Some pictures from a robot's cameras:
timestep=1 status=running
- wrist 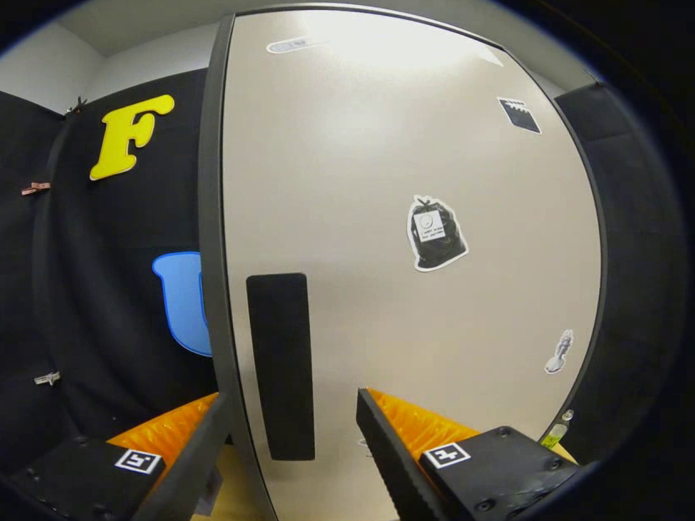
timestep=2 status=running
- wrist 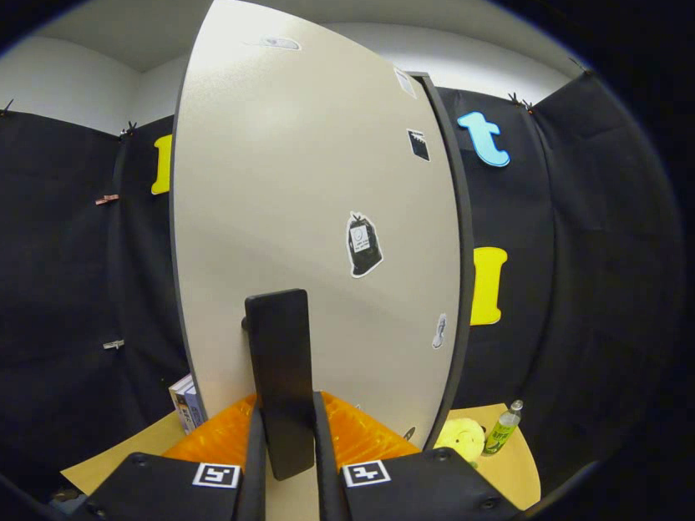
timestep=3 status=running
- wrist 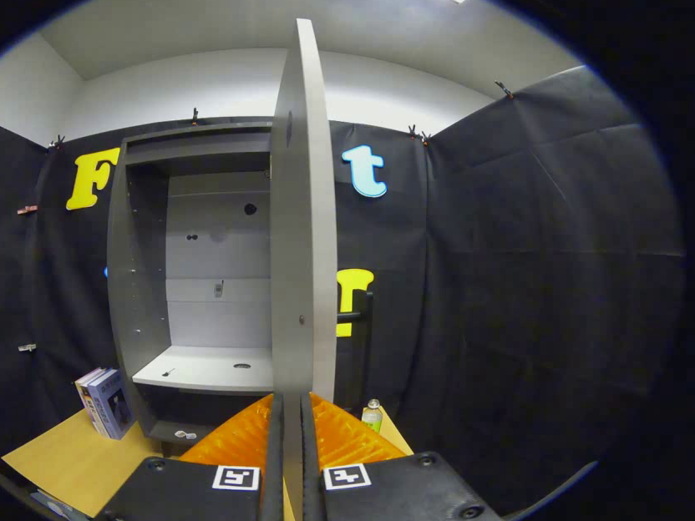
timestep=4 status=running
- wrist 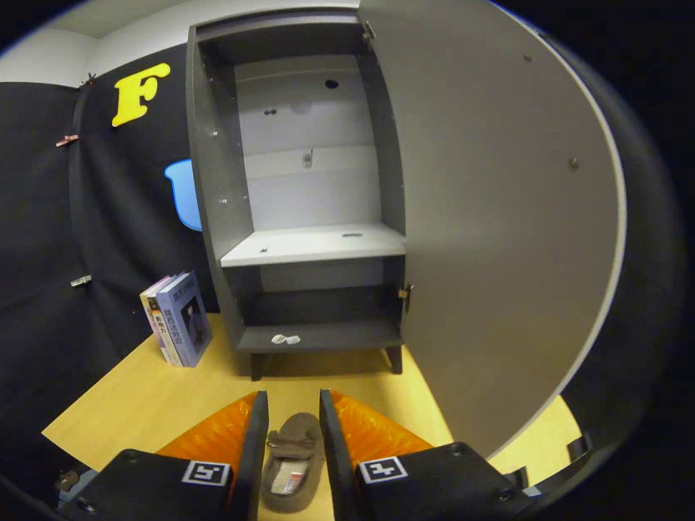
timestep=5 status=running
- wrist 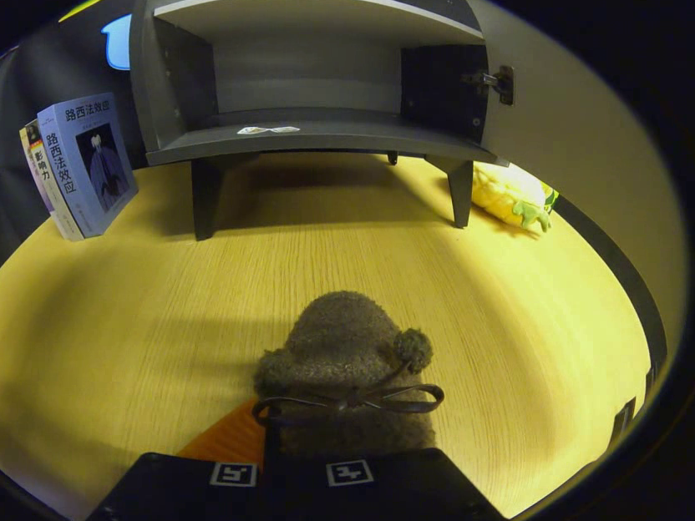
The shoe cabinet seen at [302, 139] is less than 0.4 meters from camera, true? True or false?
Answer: true
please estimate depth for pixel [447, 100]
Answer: Approximately 0.323 meters.
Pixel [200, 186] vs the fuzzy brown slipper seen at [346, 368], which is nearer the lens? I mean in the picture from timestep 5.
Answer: The fuzzy brown slipper seen at [346, 368] is closest.
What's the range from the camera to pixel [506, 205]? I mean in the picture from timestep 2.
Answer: Roughly 0.873 meters from the viewpoint.
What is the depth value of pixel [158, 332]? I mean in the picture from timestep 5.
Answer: Around 0.180 meters.
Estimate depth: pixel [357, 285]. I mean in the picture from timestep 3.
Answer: Depth: 1.086 meters.
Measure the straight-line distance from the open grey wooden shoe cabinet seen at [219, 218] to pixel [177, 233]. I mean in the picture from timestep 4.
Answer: Roughly 0.412 meters.
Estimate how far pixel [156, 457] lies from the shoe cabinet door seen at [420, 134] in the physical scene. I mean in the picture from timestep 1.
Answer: roughly 0.237 meters
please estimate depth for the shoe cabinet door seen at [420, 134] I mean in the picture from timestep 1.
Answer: It's about 0.166 meters away.
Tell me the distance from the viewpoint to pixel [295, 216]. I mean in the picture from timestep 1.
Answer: About 0.156 meters from the camera.
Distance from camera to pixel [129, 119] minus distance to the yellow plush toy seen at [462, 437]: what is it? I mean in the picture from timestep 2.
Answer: Roughly 0.317 meters farther from the camera.
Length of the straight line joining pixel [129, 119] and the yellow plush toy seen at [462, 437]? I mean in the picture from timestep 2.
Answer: 1.824 meters
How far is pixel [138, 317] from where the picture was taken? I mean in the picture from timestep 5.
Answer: Estimated at 0.186 meters.
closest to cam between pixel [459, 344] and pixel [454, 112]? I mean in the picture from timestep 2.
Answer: The closer one is pixel [459, 344].
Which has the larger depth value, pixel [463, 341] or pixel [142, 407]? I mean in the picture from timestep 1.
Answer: It's pixel [142, 407].
